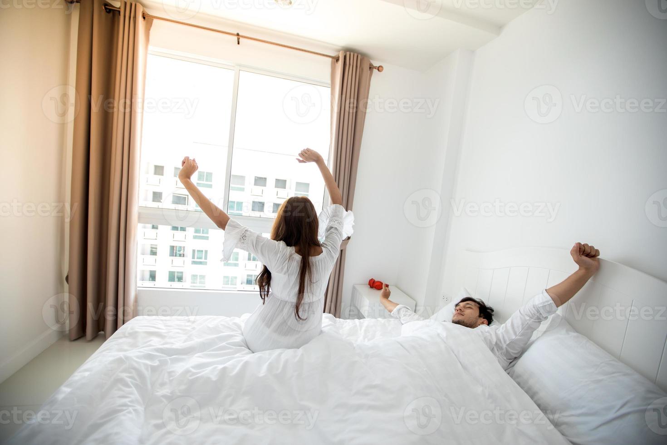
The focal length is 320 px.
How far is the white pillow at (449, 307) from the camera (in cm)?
188.1
